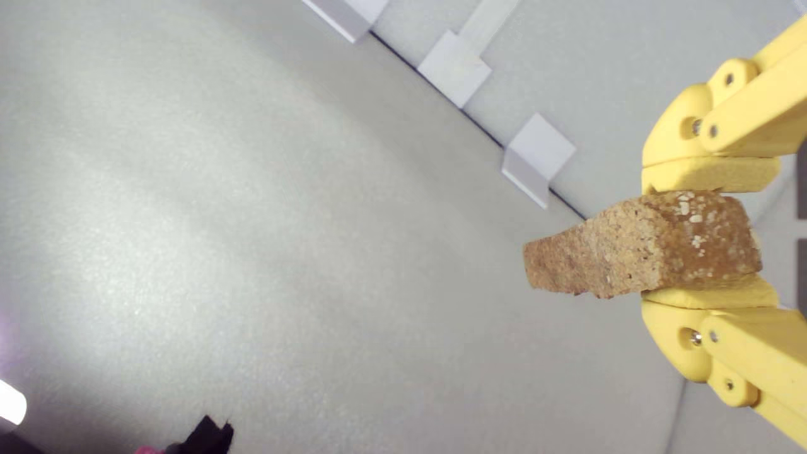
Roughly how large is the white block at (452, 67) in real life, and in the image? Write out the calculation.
Real size: about 7.4 cm
Endpoints: (432, 49), (477, 89)
Size in the image = sqrt((477 - 432)^2 + (89 - 49)^2) = 60 px
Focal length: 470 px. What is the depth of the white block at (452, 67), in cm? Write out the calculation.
Distance = focal length * real size / size in the image = 470 * 7.4 / 60 = 58.0 cm
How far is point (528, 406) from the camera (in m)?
0.459
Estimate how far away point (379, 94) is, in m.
0.529
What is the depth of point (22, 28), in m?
0.371
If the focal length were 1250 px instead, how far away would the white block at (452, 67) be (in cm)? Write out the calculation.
Distance = focal length * real size / size in the image = 1250 * 7.4 / 60 = 154.2 cm
